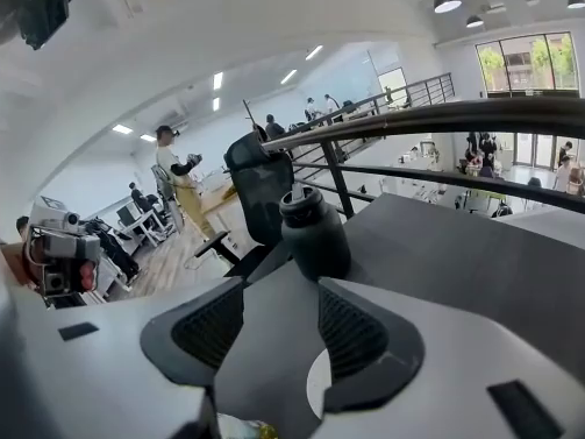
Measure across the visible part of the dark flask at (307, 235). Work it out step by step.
Physical size ≈ 12.0 cm
Edge pixels: (287, 243), (341, 222)
Size in pixels = √((341 - 287)² + (243 - 222)²) = 58 px
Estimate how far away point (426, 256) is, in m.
0.30
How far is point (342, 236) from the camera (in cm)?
35.8
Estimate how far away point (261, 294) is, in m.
0.43
